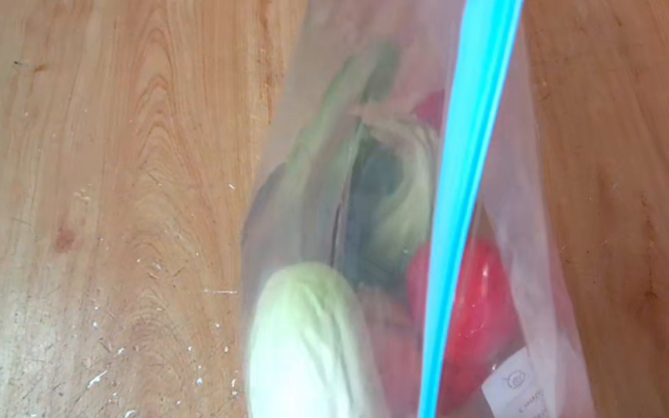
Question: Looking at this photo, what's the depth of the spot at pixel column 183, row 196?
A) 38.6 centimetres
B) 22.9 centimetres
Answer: A) 38.6 centimetres

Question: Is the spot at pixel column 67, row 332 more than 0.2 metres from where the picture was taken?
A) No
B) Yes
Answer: B) Yes

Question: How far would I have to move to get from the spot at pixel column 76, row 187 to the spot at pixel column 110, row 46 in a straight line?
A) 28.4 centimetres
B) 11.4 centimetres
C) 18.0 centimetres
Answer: B) 11.4 centimetres

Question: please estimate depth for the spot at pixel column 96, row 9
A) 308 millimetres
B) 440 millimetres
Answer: B) 440 millimetres

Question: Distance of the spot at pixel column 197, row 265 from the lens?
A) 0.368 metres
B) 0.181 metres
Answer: A) 0.368 metres

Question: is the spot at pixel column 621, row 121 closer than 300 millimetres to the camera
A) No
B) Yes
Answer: A) No

